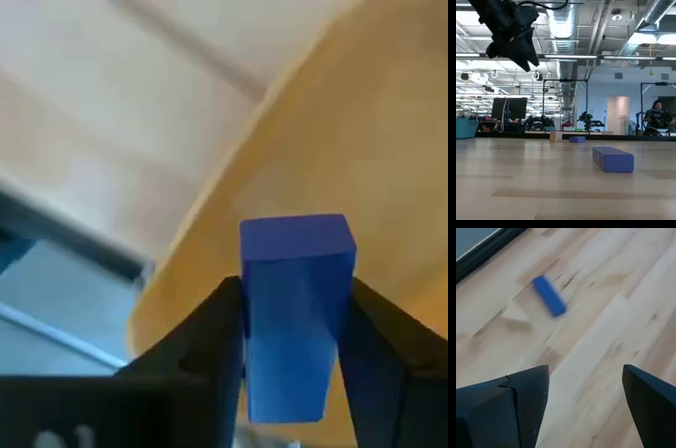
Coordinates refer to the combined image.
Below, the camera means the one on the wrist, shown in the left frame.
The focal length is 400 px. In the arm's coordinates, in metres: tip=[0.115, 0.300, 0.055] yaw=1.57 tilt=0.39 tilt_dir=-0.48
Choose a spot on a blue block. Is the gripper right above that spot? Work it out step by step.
Blue block: pixel (295, 299)
Going straight down, the gripper lands at: (280, 294)
Gap right in the image: about 0.004 m
Gap up in the image: about 0.012 m
Image right, in the arm's axes = (cos(yaw), sin(yaw)) = (cos(1.57), sin(1.57)) = (0.001, 1.000)
Image up, in the arm's axes = (-sin(yaw), cos(yaw)) = (-1.000, 0.001)
Move = gap right * image right + gap up * image up = 0.004 * (0.001, 1.000) + 0.012 * (-1.000, 0.001) = (-0.012, 0.004) m
New position = tip + move = (0.115, 0.300) + (-0.012, 0.004) = (0.103, 0.304) m
Distance to move = sqrt((-0.012)^2 + 0.004^2) = 0.013 m
Lined up (within 0.02 m)? 0.013 < 0.02, so yes
